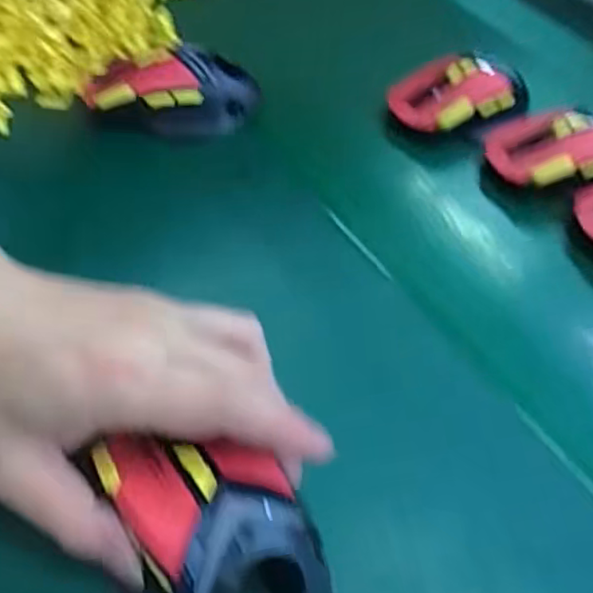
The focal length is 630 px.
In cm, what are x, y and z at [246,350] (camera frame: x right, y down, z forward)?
(-2.0, 2.2, 25.8)

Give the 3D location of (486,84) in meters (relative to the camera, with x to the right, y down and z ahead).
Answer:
(0.133, -0.148, 0.438)

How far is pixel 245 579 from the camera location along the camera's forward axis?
0.727ft

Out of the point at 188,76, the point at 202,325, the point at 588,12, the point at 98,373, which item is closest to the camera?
the point at 98,373

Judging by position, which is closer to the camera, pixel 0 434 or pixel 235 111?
pixel 0 434

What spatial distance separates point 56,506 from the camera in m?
0.23

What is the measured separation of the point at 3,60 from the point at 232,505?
36.9 centimetres

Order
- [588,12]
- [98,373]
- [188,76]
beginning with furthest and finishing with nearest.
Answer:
[588,12]
[188,76]
[98,373]

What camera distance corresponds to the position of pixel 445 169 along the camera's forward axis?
42.5 cm

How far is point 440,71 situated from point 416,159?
0.07 metres

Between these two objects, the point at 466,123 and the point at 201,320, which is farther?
the point at 466,123

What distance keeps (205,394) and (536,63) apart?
48.6 cm

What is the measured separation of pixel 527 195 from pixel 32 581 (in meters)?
0.35

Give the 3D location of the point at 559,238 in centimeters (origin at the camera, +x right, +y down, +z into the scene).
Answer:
(16.7, -3.7, 39.9)

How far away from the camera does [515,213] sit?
1.338 ft

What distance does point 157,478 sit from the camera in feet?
0.79

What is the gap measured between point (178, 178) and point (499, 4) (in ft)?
1.16

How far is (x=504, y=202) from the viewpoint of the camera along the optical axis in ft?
1.35

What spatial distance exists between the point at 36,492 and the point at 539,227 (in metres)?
0.33

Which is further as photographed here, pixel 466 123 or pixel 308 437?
pixel 466 123

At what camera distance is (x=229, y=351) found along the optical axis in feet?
0.83

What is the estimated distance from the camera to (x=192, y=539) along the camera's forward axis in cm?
22.2

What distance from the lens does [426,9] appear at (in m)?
0.56
